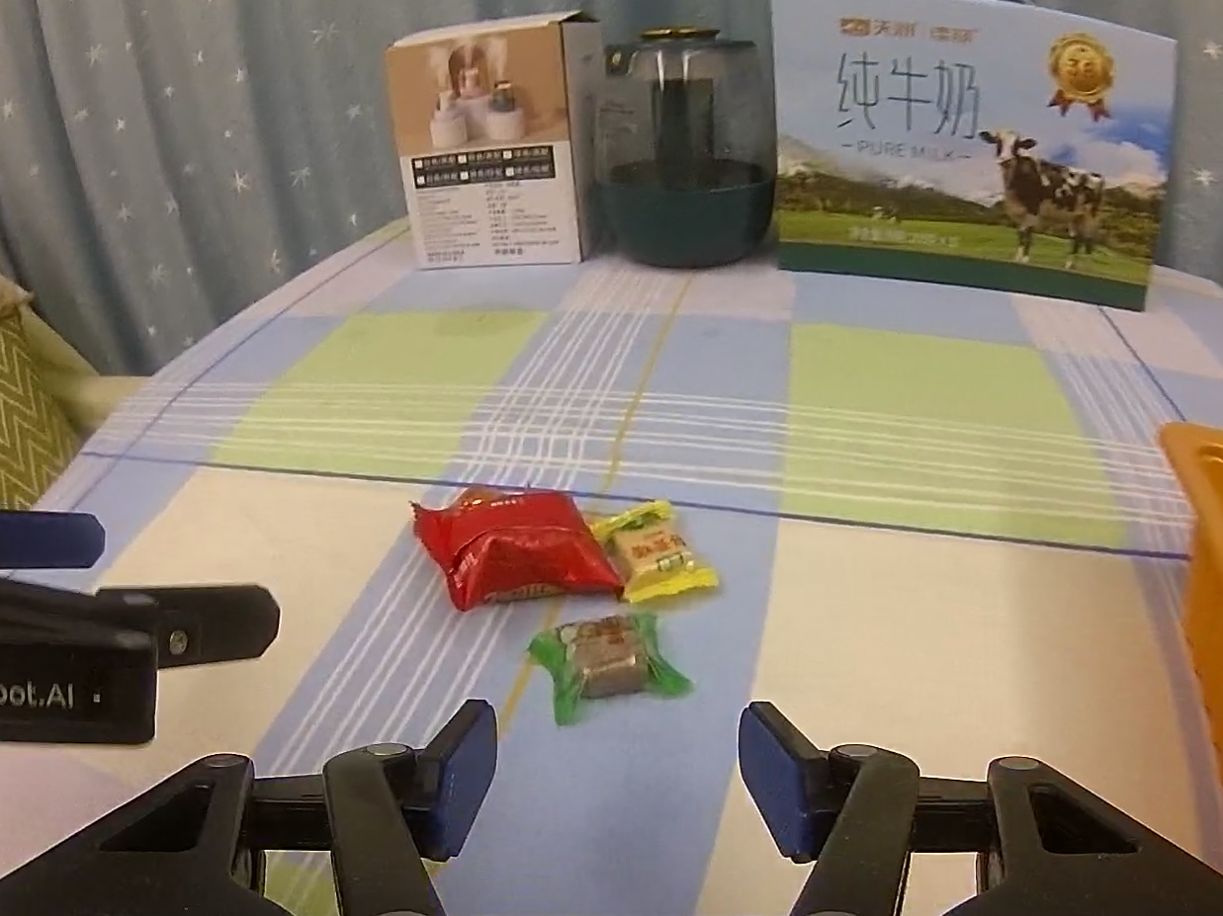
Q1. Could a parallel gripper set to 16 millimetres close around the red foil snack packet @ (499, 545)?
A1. no

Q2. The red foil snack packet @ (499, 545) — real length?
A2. 56 millimetres

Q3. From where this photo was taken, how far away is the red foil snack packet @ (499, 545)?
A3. 240 millimetres

